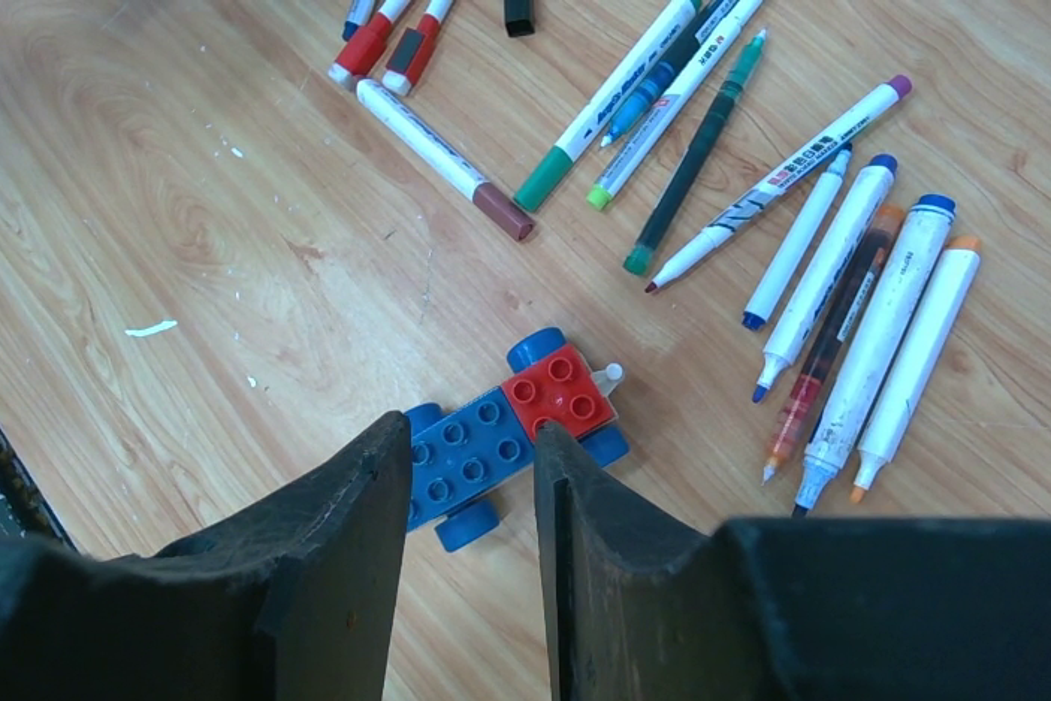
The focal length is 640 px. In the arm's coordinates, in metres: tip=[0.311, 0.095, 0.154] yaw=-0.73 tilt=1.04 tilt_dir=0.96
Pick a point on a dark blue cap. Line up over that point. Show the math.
Dark blue cap: at (932, 201)
Spot straight below the gripper: (551, 441)
Gap right in the image ~ 0.153 m
Gap up in the image ~ 0.090 m
Image right, in the arm's axes = (cos(yaw), sin(yaw)) = (cos(-0.73), sin(-0.73)) = (0.745, -0.667)
Image up, in the arm's axes = (-sin(yaw), cos(yaw)) = (0.667, 0.745)
Move = gap right * image right + gap up * image up = 0.153 * (0.745, -0.667) + 0.090 * (0.667, 0.745) = (0.174, -0.035) m
New position = tip + move = (0.311, 0.095) + (0.174, -0.035) = (0.485, 0.060) m
Length of the move = sqrt(0.174**2 + (-0.035)**2) = 0.177 m
Lined up already (within 0.02 m)? 0.177 >= 0.02, so no
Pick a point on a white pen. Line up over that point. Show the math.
White pen: at (953, 275)
Spot straight below the gripper: (551, 441)
Gap right in the image ~ 0.158 m
Gap up in the image ~ 0.060 m
Image right, in the arm's axes = (cos(yaw), sin(yaw)) = (cos(-0.73), sin(-0.73)) = (0.745, -0.667)
Image up, in the arm's axes = (-sin(yaw), cos(yaw)) = (0.667, 0.745)
Move = gap right * image right + gap up * image up = 0.158 * (0.745, -0.667) + 0.060 * (0.667, 0.745) = (0.158, -0.061) m
New position = tip + move = (0.311, 0.095) + (0.158, -0.061) = (0.469, 0.034) m
Length of the move = sqrt(0.158**2 + (-0.061)**2) = 0.169 m
Lined up already (within 0.02 m)? 0.169 >= 0.02, so no
